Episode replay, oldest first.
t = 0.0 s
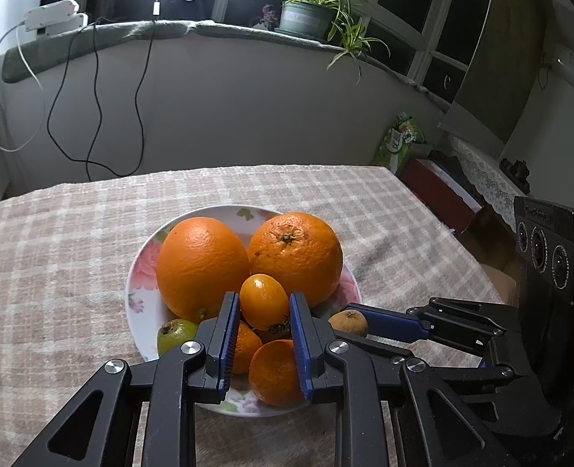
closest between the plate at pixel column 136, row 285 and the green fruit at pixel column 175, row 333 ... the green fruit
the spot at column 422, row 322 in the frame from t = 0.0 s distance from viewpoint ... 14 cm
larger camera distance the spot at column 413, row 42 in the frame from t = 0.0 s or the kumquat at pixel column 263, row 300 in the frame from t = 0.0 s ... the spot at column 413, row 42 in the frame from t = 0.0 s
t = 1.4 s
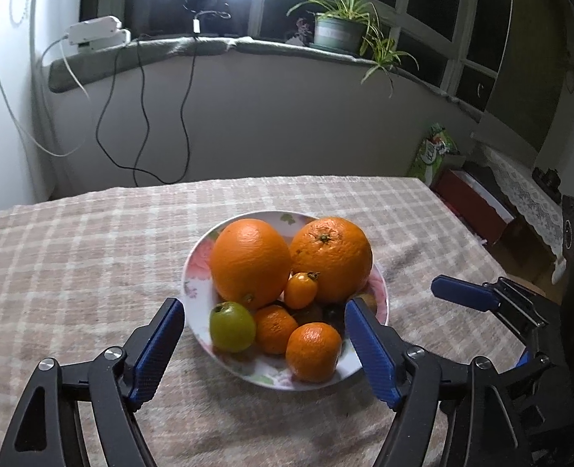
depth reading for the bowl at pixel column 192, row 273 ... 20 cm
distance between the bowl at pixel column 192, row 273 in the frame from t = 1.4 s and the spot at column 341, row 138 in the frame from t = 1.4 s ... 65 cm
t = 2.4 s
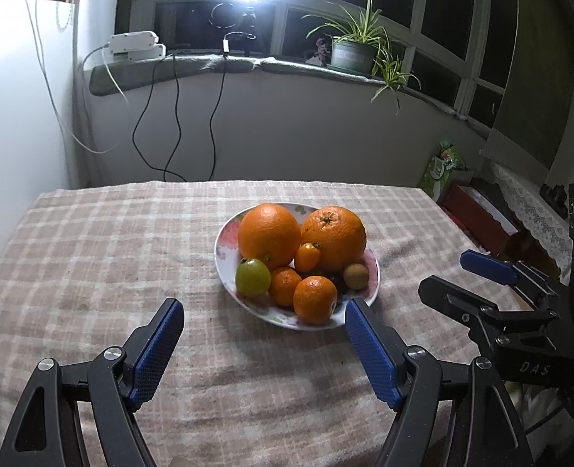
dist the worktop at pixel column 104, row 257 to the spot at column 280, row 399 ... 25 cm
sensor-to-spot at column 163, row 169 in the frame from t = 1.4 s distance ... 57 cm
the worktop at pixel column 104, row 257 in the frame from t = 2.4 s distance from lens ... 25 cm
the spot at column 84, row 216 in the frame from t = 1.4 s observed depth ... 25 cm
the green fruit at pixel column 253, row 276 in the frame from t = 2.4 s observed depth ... 21 cm
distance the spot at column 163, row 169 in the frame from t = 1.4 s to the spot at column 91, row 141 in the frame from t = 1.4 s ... 20 cm
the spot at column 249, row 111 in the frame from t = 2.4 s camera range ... 60 cm
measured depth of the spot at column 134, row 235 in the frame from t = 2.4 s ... 28 cm
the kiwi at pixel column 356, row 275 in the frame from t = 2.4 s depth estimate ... 25 cm
